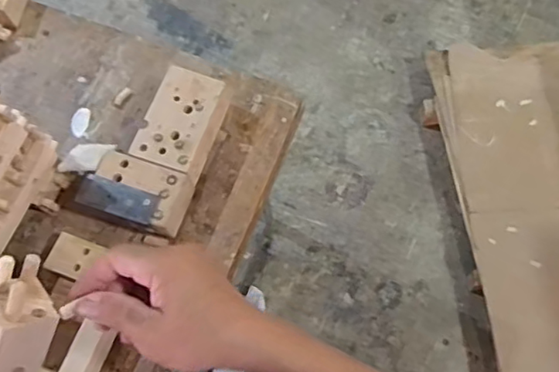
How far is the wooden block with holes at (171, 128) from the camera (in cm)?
78.6
